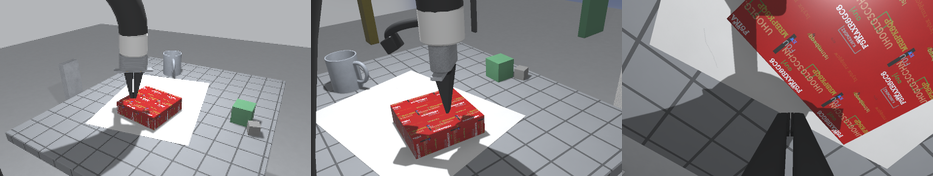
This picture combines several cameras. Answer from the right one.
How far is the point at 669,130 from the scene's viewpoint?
255 millimetres

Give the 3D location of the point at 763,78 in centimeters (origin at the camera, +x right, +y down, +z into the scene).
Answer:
(-1.3, -0.9, 20.3)

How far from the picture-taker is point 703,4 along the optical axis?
0.579ft

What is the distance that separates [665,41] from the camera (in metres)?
0.198

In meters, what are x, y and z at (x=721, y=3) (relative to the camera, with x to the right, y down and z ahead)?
(-0.045, -0.070, 0.174)

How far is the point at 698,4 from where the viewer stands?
6.96 inches

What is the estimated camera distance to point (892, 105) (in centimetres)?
15.1

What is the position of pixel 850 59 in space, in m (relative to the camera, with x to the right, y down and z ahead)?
(0.052, -0.020, 0.138)

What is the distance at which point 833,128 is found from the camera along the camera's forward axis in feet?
0.555

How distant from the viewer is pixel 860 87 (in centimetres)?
14.7

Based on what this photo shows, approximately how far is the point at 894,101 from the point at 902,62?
0.105 feet

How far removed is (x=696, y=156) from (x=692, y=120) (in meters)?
0.058

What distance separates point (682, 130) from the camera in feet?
0.831

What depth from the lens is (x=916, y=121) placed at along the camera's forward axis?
7.92 inches
